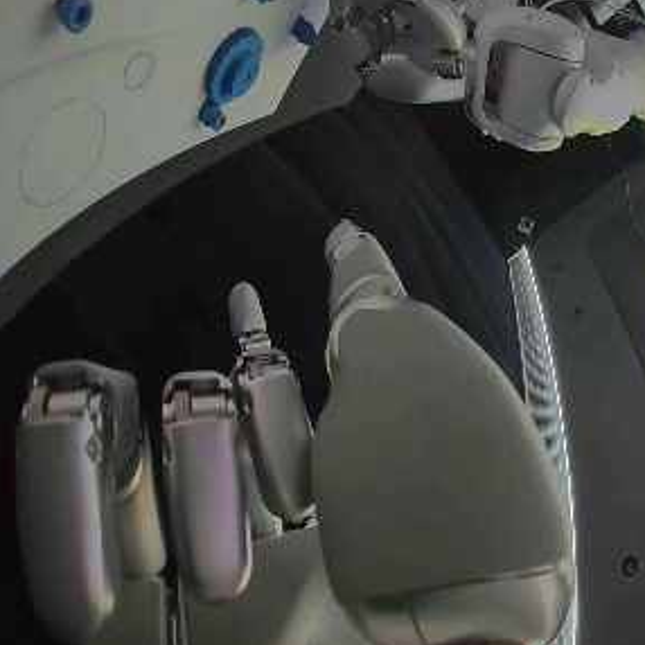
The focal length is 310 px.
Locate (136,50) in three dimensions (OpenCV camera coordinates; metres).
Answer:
(-0.111, -0.132, 0.137)

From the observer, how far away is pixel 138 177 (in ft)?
0.798

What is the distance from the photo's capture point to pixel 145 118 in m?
0.187

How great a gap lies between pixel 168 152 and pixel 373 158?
1.270 m

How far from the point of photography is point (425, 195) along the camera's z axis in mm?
1700

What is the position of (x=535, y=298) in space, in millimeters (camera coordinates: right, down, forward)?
(1747, -182, 2134)

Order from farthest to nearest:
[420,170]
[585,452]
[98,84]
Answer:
[420,170]
[585,452]
[98,84]

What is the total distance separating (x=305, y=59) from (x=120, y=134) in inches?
11.13

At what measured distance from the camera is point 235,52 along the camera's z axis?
0.679 feet

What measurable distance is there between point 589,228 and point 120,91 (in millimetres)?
3022

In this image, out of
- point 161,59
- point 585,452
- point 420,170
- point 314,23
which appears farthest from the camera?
point 420,170

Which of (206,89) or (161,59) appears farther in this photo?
(206,89)

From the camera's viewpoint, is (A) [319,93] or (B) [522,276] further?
(B) [522,276]

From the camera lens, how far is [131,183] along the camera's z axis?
240 mm

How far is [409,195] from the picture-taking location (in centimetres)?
151.2

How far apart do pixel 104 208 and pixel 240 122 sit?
18.1 centimetres

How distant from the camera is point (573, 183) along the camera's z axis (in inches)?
85.75

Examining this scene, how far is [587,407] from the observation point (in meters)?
1.283

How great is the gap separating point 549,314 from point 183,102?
251.2cm

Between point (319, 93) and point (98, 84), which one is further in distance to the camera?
point (319, 93)

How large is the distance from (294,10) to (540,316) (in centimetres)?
245.4

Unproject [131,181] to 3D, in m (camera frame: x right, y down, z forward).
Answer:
(-0.174, -0.105, 0.238)

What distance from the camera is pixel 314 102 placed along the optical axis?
526 mm
